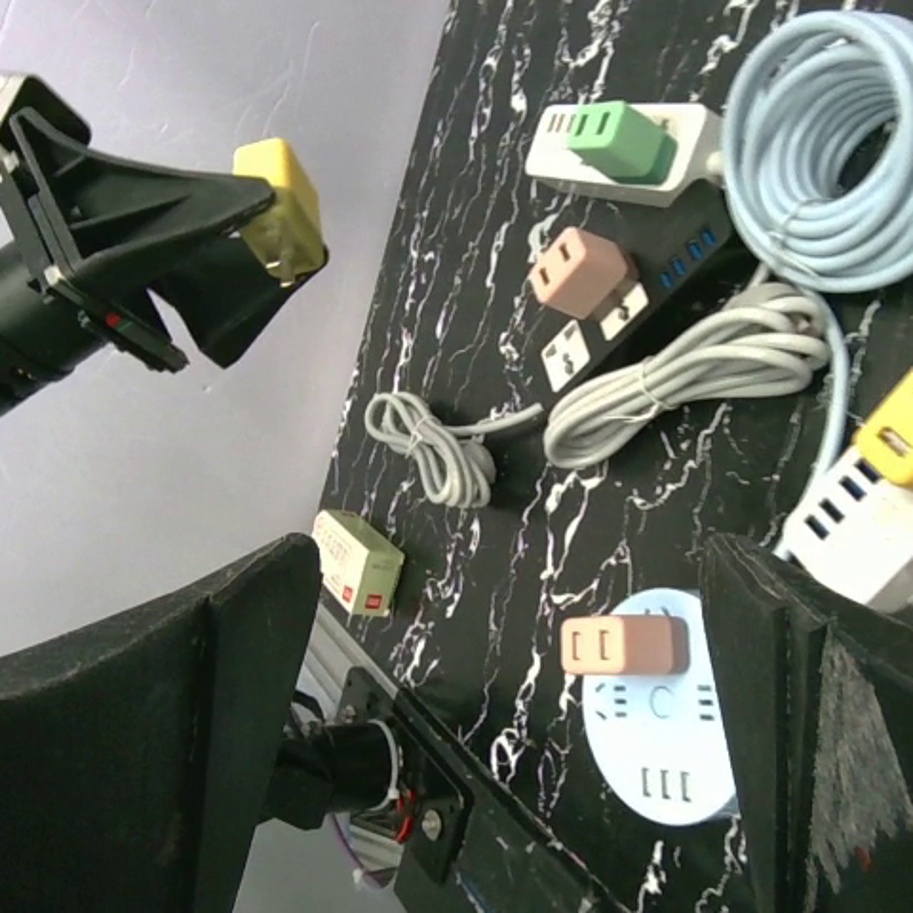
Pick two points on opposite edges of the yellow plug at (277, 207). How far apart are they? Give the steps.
Real span: about 6.1 cm
Edge pixels: (268, 139), (288, 284)
Apparent span = sqrt((288 - 268)^2 + (284 - 139)^2) = 146 px
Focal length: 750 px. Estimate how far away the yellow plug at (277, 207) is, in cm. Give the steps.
Depth = focal length * real span / apparent span = 750 * 6.1 / 146 = 31.3 cm
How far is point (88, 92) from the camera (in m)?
0.595
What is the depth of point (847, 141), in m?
0.347
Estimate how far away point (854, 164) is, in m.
0.354
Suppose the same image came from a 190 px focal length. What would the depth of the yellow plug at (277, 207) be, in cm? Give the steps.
Depth = focal length * real span / apparent span = 190 * 6.1 / 146 = 7.9 cm
